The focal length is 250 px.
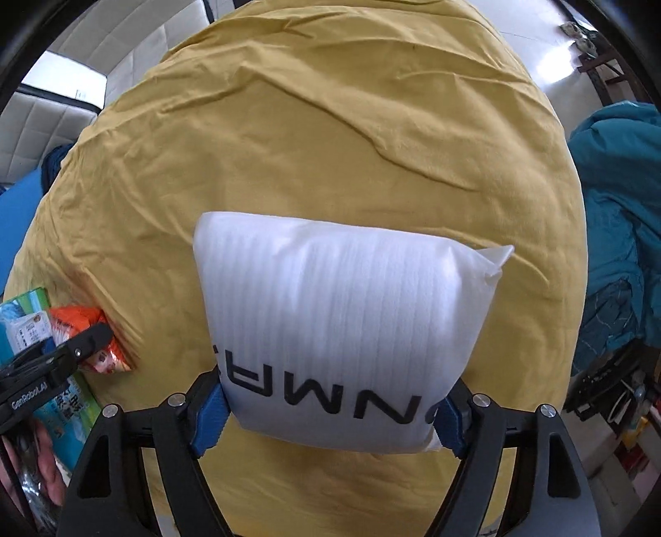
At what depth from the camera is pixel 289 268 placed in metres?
0.068

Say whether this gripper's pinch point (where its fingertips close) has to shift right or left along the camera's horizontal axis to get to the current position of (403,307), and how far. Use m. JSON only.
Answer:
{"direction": "right", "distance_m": 0.019}

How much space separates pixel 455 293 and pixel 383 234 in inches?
1.04

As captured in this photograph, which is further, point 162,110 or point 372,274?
point 162,110

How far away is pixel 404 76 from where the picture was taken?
84 millimetres

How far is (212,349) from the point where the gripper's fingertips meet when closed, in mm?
70

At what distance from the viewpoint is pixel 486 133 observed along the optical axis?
0.085 meters

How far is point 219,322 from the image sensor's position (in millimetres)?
76

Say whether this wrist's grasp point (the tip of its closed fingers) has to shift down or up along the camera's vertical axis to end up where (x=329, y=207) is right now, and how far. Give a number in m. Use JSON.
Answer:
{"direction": "up", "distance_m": 0.067}

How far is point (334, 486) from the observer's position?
156 mm

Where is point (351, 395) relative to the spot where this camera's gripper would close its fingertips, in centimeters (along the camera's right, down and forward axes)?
(0.6, -0.1, -5.6)

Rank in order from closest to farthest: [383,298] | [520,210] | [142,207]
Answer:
[383,298], [520,210], [142,207]

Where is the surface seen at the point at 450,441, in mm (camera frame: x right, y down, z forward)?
(40, 52, 63)

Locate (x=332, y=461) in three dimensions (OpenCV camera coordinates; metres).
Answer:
(0.004, 0.128, 0.148)

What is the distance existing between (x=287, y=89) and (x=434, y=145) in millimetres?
70

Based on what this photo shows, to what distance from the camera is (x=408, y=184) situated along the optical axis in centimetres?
9.6

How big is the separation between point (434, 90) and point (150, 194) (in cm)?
15.6

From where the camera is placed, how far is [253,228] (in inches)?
2.87

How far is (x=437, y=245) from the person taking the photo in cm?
6.7

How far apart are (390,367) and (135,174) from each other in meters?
0.165

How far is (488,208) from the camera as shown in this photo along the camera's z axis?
0.091m

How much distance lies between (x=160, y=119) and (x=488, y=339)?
212 mm

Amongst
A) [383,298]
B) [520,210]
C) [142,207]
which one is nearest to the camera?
[383,298]

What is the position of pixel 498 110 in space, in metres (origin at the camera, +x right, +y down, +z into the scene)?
(0.082, -0.082, 0.081)

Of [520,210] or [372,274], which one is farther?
[520,210]

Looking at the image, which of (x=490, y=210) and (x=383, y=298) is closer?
(x=383, y=298)

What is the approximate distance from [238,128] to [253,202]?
0.123 ft
